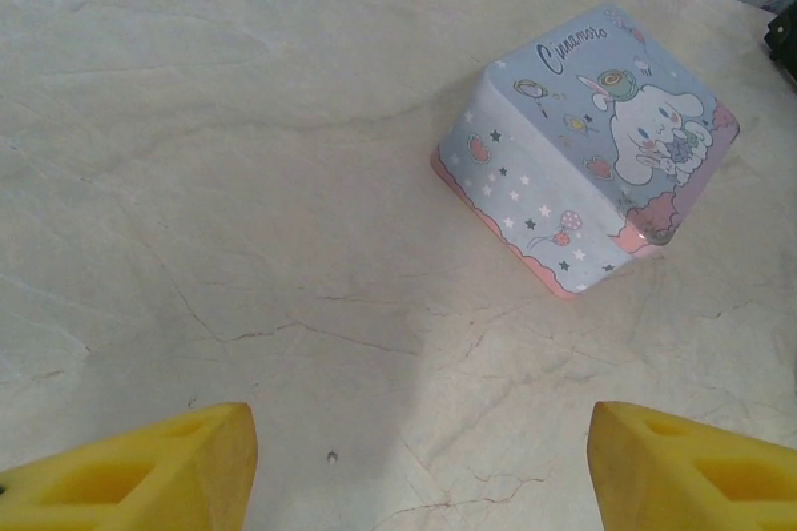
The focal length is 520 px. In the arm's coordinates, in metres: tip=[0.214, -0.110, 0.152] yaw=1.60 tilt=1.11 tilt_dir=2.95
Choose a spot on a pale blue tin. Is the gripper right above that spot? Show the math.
Pale blue tin: pixel (586, 152)
Going straight down, the gripper lands at: (275, 519)
Offset right in the picture ~ 0.118 m
Offset up in the picture ~ 0.162 m
Picture right, in the arm's axes = (cos(yaw), sin(yaw)) = (cos(1.60), sin(1.60)) = (-0.029, 1.000)
Picture up, in the arm's axes = (-sin(yaw), cos(yaw)) = (-1.000, -0.029)
Move = offset right * picture right + offset up * picture up = 0.118 * (-0.029, 1.000) + 0.162 * (-1.000, -0.029) = (-0.165, 0.113) m
Goal = tip + move = (0.214, -0.110) + (-0.165, 0.113) = (0.049, 0.003) m
Length of the move = sqrt((-0.165)**2 + 0.113**2) = 0.200 m
Lined up (within 0.02 m)? 0.200 >= 0.02, so no
